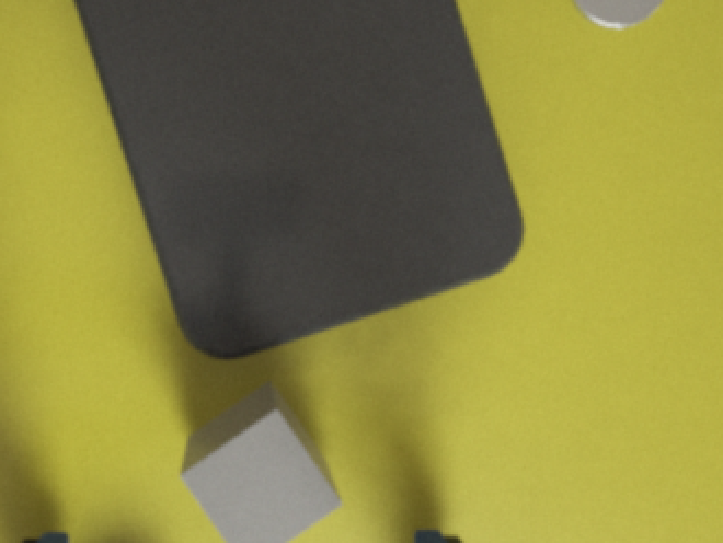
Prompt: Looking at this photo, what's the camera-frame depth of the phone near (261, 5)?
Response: approx. 13.2 cm

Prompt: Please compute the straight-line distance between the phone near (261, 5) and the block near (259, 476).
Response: approx. 9.0 cm

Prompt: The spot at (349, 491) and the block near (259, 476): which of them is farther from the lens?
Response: the spot at (349, 491)

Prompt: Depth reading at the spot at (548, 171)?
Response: approx. 15.4 cm

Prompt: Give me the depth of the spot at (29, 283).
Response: approx. 13.6 cm

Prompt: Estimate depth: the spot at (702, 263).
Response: approx. 16.2 cm

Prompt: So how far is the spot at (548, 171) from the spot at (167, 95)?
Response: approx. 8.2 cm

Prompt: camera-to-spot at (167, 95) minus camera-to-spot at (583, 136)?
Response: approx. -2.5 cm

